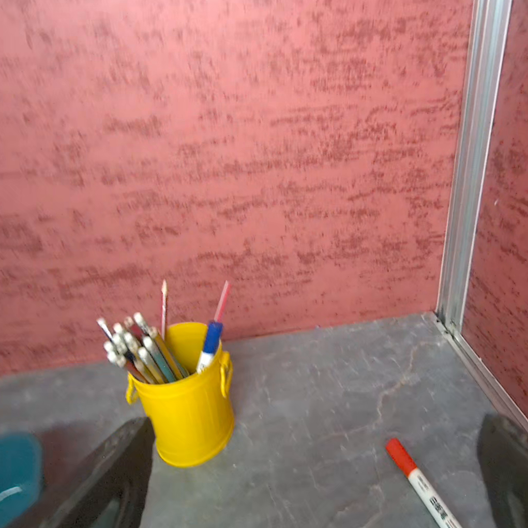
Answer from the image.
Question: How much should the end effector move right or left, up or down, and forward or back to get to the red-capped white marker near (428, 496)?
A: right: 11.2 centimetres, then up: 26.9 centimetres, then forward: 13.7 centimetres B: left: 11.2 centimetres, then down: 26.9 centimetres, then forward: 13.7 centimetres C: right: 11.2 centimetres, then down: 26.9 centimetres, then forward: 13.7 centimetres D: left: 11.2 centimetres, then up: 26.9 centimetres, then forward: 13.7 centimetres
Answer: C

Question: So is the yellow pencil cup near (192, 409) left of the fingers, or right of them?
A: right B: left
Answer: B

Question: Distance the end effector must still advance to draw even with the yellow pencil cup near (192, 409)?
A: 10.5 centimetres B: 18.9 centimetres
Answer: B

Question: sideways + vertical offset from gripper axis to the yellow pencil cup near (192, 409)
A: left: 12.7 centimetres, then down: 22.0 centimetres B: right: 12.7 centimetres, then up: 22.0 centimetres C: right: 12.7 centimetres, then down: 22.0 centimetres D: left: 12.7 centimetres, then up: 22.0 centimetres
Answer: A

